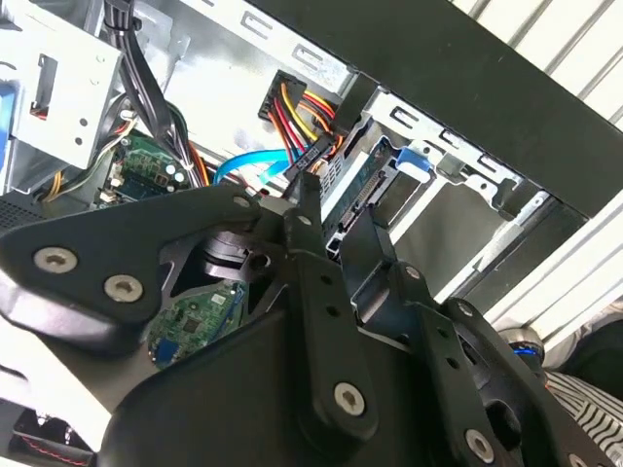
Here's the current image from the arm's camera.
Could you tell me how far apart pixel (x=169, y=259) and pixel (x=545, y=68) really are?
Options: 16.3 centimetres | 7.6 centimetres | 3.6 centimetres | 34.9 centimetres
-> 34.9 centimetres
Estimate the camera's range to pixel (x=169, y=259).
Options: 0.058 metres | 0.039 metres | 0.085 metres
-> 0.085 metres
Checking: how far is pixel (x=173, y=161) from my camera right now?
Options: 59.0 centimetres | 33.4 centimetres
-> 33.4 centimetres
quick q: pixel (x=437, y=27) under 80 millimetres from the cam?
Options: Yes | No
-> No
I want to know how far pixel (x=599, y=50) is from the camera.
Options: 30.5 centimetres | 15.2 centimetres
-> 30.5 centimetres
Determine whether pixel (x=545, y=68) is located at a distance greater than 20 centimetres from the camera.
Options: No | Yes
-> Yes
